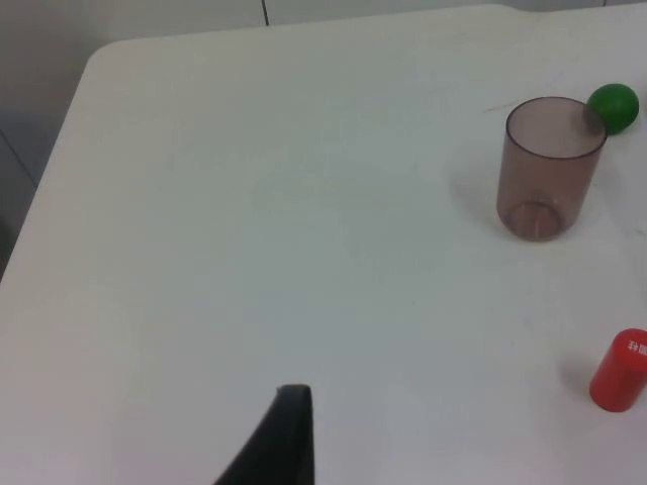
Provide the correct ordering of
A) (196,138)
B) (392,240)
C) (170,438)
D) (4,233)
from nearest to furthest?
(170,438) < (392,240) < (196,138) < (4,233)

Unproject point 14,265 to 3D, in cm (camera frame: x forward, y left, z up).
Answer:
(54.2, 27.1, -1.0)

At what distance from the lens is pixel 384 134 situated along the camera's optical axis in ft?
2.01

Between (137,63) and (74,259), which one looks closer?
(74,259)

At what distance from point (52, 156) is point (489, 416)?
19.42 inches

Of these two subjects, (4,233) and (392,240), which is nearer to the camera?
(392,240)

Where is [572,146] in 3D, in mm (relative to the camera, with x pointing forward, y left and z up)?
(484, -190, 84)

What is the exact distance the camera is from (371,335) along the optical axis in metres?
0.46

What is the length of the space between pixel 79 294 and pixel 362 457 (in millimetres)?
270

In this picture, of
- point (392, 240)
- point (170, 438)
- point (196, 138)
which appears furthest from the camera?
point (196, 138)

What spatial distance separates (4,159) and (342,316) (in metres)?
0.68

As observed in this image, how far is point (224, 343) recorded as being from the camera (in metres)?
0.47

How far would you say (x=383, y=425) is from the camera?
1.365 ft

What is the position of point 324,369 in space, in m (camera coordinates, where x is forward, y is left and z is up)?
(0.447, 0.002, -0.084)

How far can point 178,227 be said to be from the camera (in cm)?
55.4

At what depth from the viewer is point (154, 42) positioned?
0.76 meters

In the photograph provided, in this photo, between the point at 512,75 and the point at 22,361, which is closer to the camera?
the point at 22,361

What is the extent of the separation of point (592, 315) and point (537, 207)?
89 millimetres

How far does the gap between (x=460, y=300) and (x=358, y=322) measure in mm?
80

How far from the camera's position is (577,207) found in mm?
482

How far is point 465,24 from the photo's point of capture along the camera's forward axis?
2.394 feet

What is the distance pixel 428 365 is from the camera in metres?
0.44

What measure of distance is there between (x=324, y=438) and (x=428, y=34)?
0.50m
